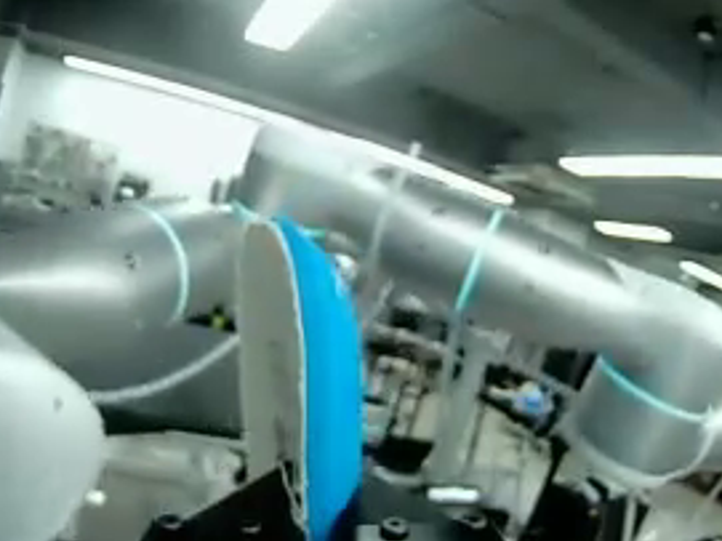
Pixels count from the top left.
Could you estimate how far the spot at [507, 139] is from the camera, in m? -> about 5.325 m
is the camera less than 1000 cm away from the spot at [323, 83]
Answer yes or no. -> yes
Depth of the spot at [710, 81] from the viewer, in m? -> about 3.111 m
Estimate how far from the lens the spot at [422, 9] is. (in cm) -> about 329.4 cm
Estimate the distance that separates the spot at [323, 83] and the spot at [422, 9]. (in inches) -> about 64.6 in
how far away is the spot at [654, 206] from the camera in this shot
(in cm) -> about 515.6 cm
